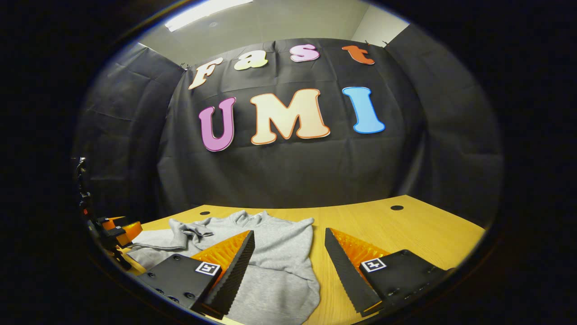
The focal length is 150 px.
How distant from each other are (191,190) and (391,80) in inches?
58.48

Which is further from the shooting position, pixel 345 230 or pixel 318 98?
pixel 318 98

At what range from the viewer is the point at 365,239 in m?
0.299

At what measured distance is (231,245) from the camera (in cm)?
10.2

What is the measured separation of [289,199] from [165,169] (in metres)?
0.847

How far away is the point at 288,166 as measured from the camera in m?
0.663

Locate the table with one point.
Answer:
(405, 230)

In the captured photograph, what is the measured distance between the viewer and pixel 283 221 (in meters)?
0.460

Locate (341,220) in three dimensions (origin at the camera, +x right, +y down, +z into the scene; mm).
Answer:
(184, 216, 452)

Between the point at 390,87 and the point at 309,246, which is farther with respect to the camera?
the point at 390,87

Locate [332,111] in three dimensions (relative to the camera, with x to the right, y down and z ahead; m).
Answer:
(0.211, -0.305, 0.636)

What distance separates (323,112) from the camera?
2.105 feet

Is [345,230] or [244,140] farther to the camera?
[244,140]

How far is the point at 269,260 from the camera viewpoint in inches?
9.72

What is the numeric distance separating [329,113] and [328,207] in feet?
1.642

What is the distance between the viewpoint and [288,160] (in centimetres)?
66.1

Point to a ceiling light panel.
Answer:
(207, 11)

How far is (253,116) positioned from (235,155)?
0.797 ft

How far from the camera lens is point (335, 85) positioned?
0.629 metres
